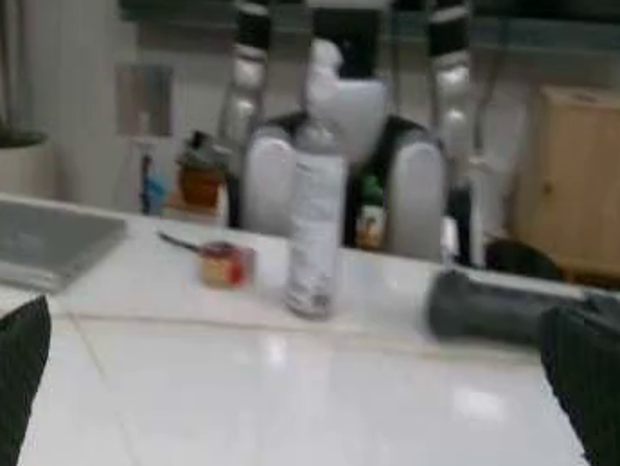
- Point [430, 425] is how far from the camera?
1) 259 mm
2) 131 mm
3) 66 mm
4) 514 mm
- 4)
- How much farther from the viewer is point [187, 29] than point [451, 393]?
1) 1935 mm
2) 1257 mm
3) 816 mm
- 1)
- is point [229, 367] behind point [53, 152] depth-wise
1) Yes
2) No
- 2)
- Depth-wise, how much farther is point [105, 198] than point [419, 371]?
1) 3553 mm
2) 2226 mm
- 2)
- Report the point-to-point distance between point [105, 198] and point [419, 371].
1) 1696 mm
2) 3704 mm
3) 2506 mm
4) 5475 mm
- 3)
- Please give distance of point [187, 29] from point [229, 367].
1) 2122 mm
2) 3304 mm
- 1)
